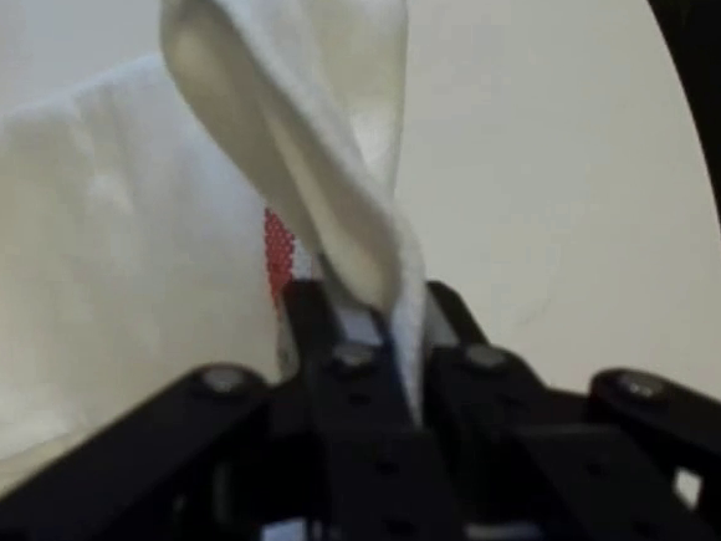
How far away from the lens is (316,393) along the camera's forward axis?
12.3cm

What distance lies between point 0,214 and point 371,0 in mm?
257

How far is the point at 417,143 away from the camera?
0.49m

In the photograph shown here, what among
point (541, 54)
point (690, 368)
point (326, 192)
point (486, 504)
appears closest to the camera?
point (486, 504)

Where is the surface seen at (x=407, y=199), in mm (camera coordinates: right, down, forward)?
(23, -37, 486)

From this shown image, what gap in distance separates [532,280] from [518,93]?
103 millimetres

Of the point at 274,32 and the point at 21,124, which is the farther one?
the point at 21,124

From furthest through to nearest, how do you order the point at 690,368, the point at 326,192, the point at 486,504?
the point at 690,368, the point at 326,192, the point at 486,504

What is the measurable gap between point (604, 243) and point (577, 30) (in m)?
0.12

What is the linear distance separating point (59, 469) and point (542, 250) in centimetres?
45.1

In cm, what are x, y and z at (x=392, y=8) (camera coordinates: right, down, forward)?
(0.6, -5.4, 19.0)

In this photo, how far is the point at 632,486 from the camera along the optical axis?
10.4 centimetres

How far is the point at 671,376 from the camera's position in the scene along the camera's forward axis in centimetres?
58.2

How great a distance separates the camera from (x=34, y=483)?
97 millimetres

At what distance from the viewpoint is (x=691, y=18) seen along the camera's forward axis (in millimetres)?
849

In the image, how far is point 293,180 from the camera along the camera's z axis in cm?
16.8

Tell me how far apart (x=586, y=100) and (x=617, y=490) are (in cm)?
46.3

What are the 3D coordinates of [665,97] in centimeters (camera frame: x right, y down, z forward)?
(17.5, -10.2, 56.9)

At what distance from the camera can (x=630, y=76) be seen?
0.56 meters

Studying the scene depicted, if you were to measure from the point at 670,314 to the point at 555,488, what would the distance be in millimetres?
500

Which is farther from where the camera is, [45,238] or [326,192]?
[45,238]

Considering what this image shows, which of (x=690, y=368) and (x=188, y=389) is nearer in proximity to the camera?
(x=188, y=389)

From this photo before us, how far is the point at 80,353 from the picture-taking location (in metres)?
0.40
